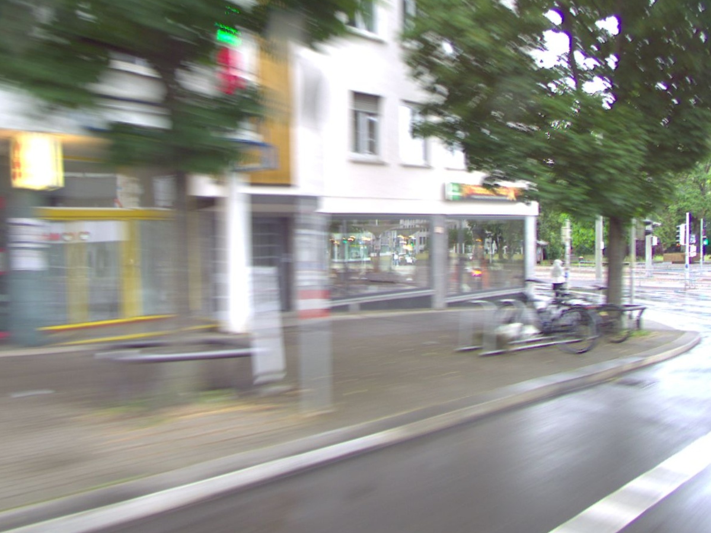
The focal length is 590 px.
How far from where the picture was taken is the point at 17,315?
8.45 meters

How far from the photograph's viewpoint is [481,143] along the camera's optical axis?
1157cm

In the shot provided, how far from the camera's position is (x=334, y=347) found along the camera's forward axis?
367 inches

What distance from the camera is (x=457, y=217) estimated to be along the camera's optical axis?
63.3ft

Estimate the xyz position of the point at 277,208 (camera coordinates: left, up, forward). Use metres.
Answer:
(1.80, 1.29, 13.49)

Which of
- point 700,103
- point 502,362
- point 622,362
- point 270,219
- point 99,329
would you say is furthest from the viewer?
point 270,219

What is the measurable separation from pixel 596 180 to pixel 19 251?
10.4m

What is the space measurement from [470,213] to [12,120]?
1385 cm

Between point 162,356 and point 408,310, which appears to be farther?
point 408,310

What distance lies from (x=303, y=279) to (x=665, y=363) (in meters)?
7.38

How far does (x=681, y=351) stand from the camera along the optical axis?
36.5 feet

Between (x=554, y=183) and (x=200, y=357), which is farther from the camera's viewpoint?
(x=554, y=183)

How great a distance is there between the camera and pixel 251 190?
42.6ft

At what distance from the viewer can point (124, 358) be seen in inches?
298

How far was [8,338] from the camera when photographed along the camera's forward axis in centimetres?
952

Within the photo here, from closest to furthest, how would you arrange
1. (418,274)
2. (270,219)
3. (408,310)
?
(270,219) < (408,310) < (418,274)

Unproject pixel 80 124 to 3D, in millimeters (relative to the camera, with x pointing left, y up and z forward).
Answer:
(4077, 2037, 8267)

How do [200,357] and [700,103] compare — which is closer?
[200,357]

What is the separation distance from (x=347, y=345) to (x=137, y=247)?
4891 millimetres

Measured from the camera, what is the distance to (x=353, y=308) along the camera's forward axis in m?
15.4

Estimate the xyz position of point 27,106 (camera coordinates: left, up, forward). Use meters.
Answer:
(2.96, 1.40, 4.95)

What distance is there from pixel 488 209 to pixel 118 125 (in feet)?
51.9

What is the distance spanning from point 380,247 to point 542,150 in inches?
595
